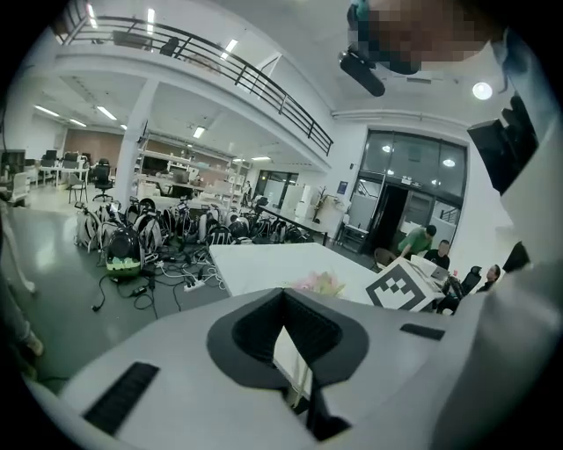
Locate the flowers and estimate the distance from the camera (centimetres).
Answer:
318,284, 29 cm
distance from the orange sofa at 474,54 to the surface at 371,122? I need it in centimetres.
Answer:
I can't find the orange sofa in this picture.
